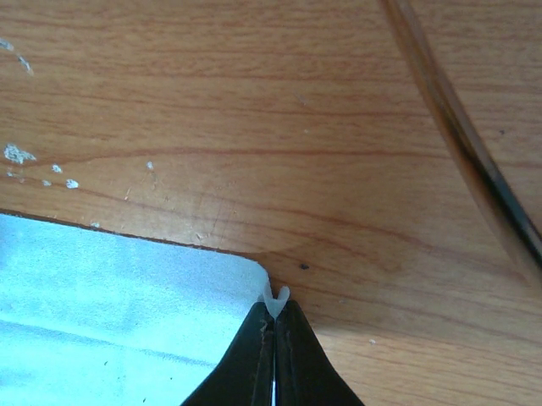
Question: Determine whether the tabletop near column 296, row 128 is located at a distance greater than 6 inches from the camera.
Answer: no

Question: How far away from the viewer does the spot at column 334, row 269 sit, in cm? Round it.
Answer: 9 centimeters

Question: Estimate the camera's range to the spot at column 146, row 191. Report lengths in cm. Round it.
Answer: 9 centimeters

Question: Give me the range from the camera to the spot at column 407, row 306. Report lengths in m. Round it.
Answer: 0.09 meters

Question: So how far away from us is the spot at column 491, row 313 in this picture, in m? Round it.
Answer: 0.09 meters

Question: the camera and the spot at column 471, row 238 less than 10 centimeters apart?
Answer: yes

